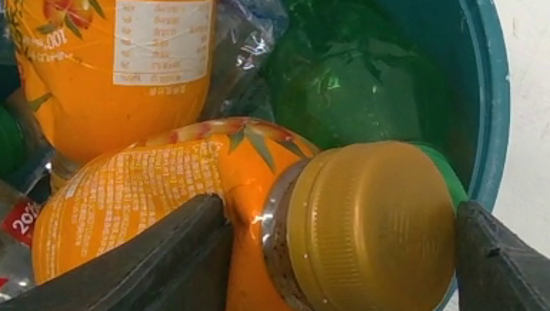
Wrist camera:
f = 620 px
distance camera the spot at pixel (382, 227)
1: 0.06 m
2: 0.12 m
Answer:
2
Depth estimate for the spot at pixel (252, 136), please.
1: 0.08 m
2: 0.02 m
3: 0.04 m
4: 0.16 m
Answer:
4
How far off is the spot at pixel (289, 230) from whoever took this picture?
1: 0.06 m
2: 0.13 m
3: 0.28 m
4: 0.03 m
Answer:
2
Range to the spot at pixel (69, 237)?
1: 0.16 m
2: 0.11 m
Answer:
1
Estimate the true distance between the spot at pixel (382, 227) and the spot at pixel (527, 199).
1: 0.36 m
2: 0.21 m
Answer:
1
